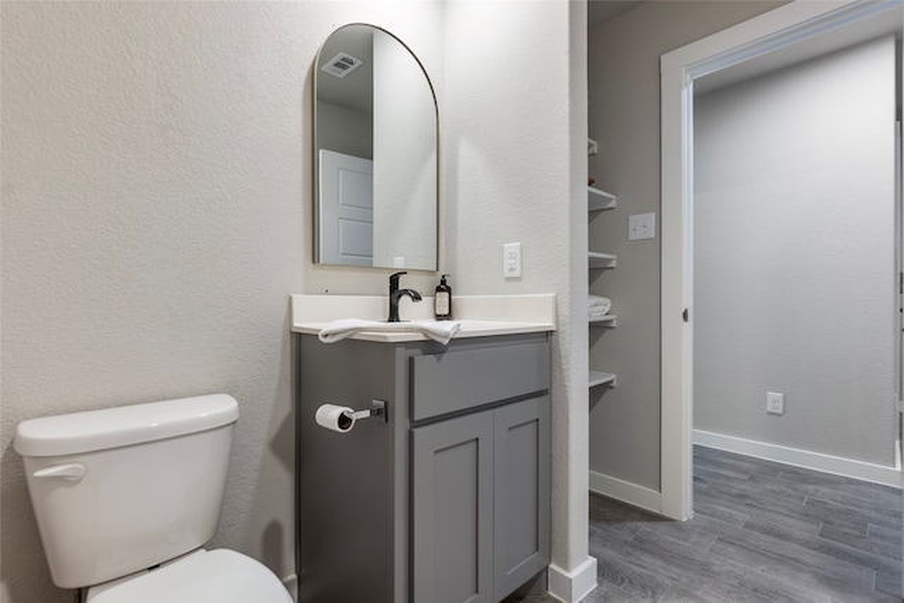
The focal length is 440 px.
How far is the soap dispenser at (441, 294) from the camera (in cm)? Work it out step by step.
Edges: (443, 274), (443, 319)
Actual span ≈ 17.7 cm
Span in pixels = 319 - 274 = 45 px
Depth = focal length * actual span / span in pixels = 440 * 17.7 / 45 = 173.1 cm
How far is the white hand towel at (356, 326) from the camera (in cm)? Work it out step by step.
Edges: (319, 330), (458, 332)
Actual span ≈ 34.3 cm
Span in pixels = sqrt((458 - 319)^2 + (332 - 330)^2) = 139 px
Depth = focal length * actual span / span in pixels = 440 * 34.3 / 139 = 108.6 cm
